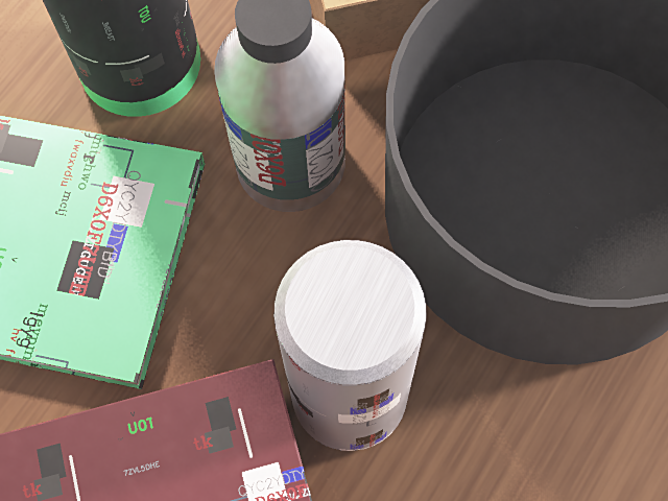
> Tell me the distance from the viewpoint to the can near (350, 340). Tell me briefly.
It's about 35.8 cm away.
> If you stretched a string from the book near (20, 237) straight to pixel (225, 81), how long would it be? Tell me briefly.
About 14.2 cm.
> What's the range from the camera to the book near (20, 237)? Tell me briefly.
The book near (20, 237) sits about 50.3 cm away.
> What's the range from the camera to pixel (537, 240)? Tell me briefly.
50.9 cm from the camera.
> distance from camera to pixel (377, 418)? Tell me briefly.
Roughly 41.8 cm from the viewpoint.
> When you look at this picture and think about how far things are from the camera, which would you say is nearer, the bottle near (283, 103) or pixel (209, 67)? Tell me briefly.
The closer one is the bottle near (283, 103).
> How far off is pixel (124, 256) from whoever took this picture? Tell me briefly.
49.9 cm, roughly.
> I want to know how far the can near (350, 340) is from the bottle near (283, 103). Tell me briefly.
11.8 cm
